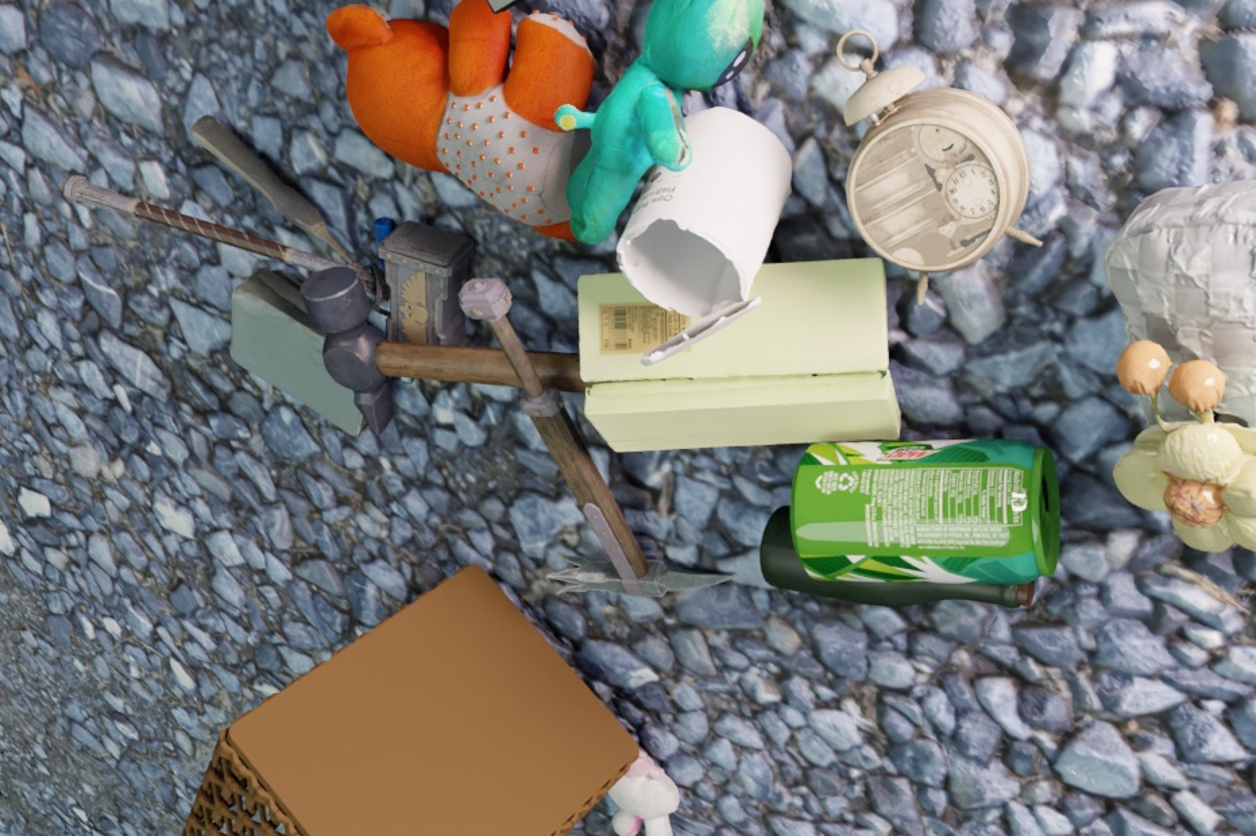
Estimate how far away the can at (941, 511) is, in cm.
72.5
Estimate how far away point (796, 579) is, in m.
0.763
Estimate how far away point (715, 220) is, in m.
0.636
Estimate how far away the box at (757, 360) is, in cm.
73.8
